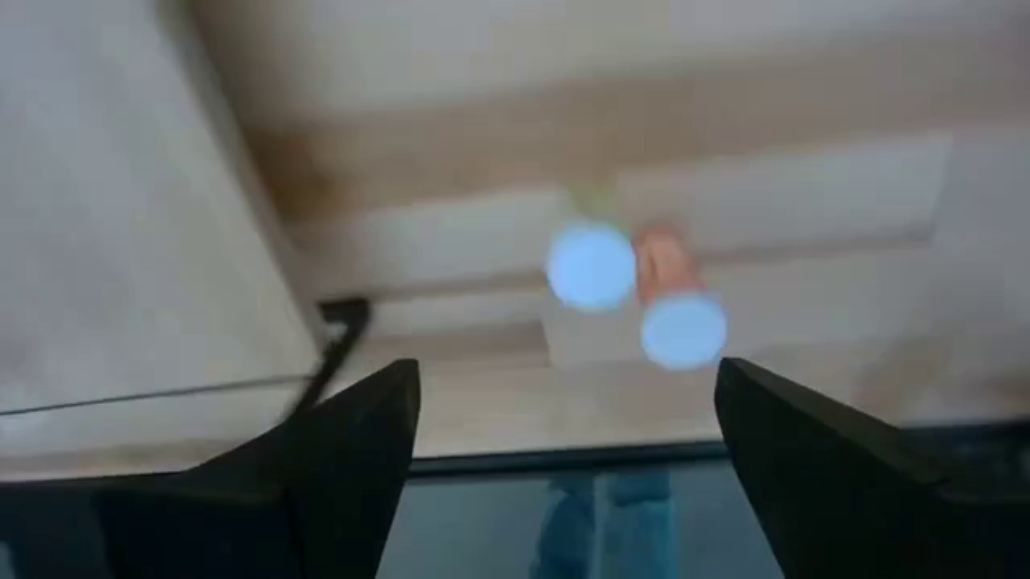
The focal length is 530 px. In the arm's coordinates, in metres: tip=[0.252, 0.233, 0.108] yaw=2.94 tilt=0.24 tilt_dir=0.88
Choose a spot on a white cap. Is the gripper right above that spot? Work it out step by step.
White cap: pixel (591, 259)
Going straight down, the gripper lands at: (576, 254)
Offset right in the image ≈ 0.005 m
Offset up in the image ≈ -0.002 m
Image right, in the arm's axes = (cos(yaw), sin(yaw)) = (cos(2.94), sin(2.94)) = (-0.980, 0.200)
Image up, in the arm's axes = (-sin(yaw), cos(yaw)) = (-0.200, -0.980)
Move = offset right * image right + offset up * image up = 0.005 * (-0.980, 0.200) + (-0.002) * (-0.200, -0.980) = (-0.004, 0.003) m
Goal = tip + move = (0.252, 0.233) + (-0.004, 0.003) = (0.248, 0.236) m
Length of the move = sqrt((-0.004)^2 + 0.003^2) = 0.005 m
Lined up (within 0.02 m)? 0.005 < 0.02, so yes
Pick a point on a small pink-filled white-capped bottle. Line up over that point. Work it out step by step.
Small pink-filled white-capped bottle: pixel (684, 316)
Going straight down, the gripper lands at: (576, 254)
Offset right in the image ≈ 0.034 m
Offset up in the image ≈ -0.018 m
Image right, in the arm's axes = (cos(yaw), sin(yaw)) = (cos(2.94), sin(2.94)) = (-0.980, 0.200)
Image up, in the arm's axes = (-sin(yaw), cos(yaw)) = (-0.200, -0.980)
Move = offset right * image right + offset up * image up = 0.034 * (-0.980, 0.200) + (-0.018) * (-0.200, -0.980) = (-0.030, 0.024) m
Goal = tip + move = (0.252, 0.233) + (-0.030, 0.024) = (0.222, 0.257) m
Length of the move = sqrt((-0.030)^2 + 0.024^2) = 0.038 m
Lined up before the move (within 0.02 m)? 0.038 >= 0.02, so no
